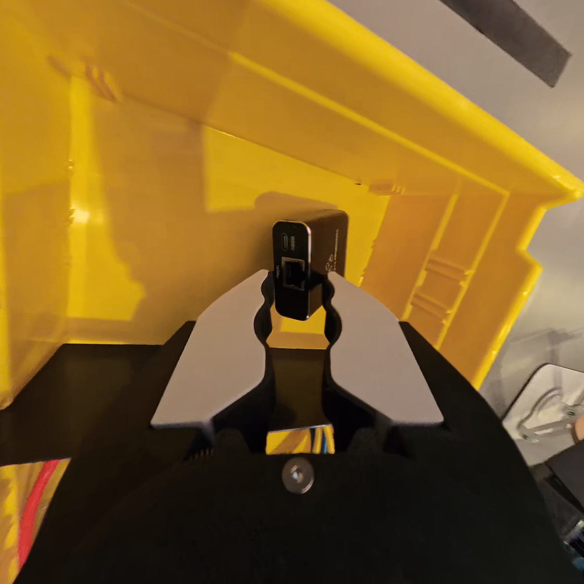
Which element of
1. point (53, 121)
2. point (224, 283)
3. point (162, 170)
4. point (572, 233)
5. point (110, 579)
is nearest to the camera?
point (110, 579)

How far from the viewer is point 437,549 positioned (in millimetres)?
41

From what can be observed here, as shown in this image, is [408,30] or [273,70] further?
[408,30]

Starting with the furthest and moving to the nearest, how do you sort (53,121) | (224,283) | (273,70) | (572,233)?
(572,233), (224,283), (53,121), (273,70)

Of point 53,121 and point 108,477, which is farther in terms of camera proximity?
point 53,121

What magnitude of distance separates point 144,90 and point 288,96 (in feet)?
0.226

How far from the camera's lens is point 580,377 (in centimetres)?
51.0

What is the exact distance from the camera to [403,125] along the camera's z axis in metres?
0.087

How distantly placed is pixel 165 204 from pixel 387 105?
0.390 ft

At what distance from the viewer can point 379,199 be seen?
0.187 metres

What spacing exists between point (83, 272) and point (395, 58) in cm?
16.5

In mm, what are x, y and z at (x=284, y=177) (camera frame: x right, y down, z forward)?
(-4, -70, 161)

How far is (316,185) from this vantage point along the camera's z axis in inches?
6.68

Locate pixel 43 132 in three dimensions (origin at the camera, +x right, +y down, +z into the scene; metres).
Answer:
(-0.096, -0.063, 0.107)

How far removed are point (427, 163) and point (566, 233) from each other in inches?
13.55

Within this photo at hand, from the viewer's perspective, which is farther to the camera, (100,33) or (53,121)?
(53,121)

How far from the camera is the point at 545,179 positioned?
0.097m

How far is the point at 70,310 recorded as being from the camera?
0.495 feet

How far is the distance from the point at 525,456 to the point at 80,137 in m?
0.889

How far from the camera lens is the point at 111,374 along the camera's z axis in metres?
0.143

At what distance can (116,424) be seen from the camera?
65 mm

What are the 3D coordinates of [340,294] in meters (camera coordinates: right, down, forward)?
(0.020, 0.001, 0.108)

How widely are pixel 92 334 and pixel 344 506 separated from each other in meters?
0.168
